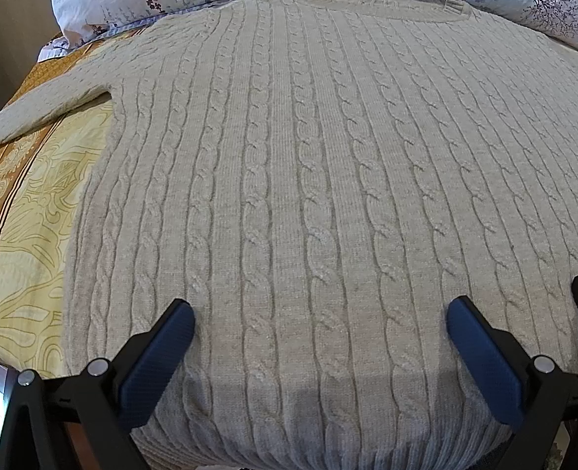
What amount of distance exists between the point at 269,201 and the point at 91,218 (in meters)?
0.100

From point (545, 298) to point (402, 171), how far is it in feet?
0.307

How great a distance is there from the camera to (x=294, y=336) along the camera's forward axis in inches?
4.23

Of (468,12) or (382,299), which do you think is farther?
(468,12)

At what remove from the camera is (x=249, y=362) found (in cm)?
10.4

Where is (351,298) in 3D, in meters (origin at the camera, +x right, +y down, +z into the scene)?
(0.023, 0.024, 0.111)

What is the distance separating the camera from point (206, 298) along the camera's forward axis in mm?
118

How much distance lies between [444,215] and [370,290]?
50 mm

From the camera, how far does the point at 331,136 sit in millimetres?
153

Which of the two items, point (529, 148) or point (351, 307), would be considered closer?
point (351, 307)

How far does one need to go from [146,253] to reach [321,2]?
1.029ft

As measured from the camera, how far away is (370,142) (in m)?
0.148

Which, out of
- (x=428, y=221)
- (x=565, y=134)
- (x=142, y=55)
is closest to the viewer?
(x=428, y=221)

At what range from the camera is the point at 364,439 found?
0.087 m

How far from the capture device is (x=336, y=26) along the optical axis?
0.227 m

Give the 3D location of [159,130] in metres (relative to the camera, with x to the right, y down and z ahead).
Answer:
(-0.083, -0.064, 0.170)

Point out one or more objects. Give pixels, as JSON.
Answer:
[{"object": "yellow patterned sheet", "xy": [28, 213]}, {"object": "beige cable-knit sweater", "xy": [324, 173]}]

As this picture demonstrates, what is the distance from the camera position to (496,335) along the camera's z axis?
0.239 ft
